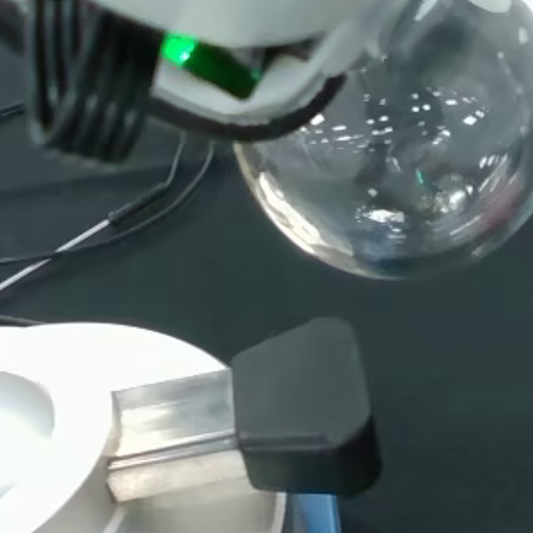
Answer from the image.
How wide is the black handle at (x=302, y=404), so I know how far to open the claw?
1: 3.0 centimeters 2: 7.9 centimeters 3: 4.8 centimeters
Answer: 1
